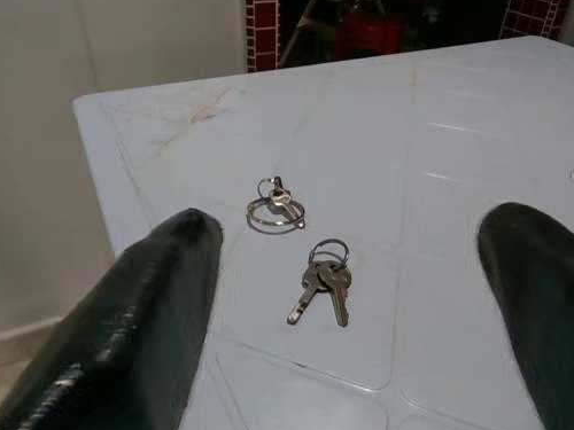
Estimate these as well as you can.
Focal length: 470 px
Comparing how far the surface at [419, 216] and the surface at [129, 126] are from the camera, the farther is the surface at [129, 126].
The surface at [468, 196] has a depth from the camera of 35.6 centimetres.
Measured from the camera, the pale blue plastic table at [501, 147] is 42.7 centimetres away.
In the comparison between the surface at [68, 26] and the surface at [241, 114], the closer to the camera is the surface at [241, 114].
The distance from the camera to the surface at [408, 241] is 30.8 centimetres.
